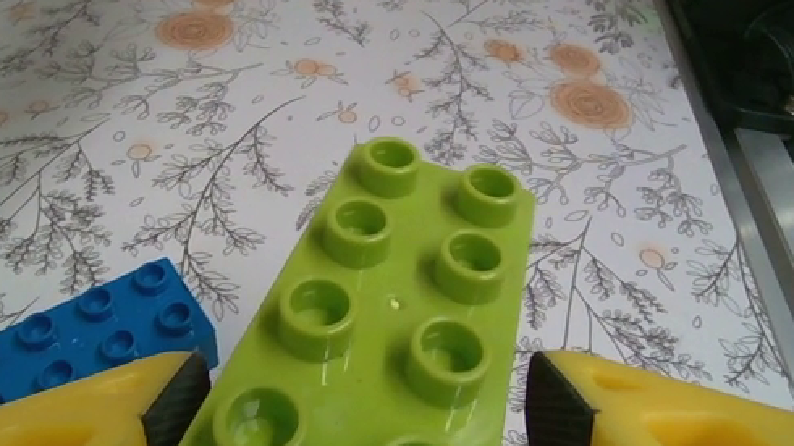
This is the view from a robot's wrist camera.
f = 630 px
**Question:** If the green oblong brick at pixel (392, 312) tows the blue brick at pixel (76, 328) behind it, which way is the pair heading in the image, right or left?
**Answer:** Right.

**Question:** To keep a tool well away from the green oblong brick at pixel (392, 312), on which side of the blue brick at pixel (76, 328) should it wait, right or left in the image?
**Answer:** Left.

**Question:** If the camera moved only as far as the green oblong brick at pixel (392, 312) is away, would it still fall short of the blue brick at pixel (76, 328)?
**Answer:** Yes.

